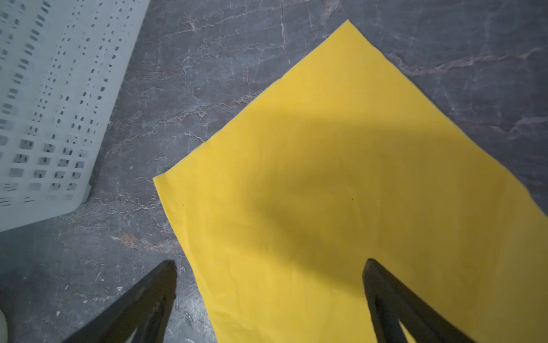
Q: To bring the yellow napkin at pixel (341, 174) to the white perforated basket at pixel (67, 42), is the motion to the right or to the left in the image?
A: Left.
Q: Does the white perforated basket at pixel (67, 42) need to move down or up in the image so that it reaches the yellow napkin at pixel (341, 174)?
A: Down.
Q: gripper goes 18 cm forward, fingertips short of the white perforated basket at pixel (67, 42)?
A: No.
